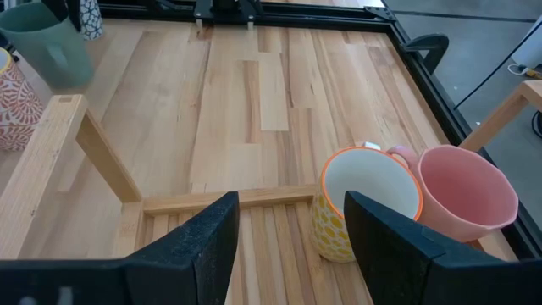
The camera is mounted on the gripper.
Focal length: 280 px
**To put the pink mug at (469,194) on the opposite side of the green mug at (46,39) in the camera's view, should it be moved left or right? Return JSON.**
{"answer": "left"}

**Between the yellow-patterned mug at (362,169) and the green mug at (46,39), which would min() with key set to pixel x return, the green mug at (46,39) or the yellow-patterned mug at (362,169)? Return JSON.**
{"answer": "the green mug"}

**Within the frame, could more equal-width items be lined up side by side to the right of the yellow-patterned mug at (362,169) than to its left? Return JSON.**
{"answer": "no"}

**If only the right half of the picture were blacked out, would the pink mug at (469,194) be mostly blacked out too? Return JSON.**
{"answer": "yes"}

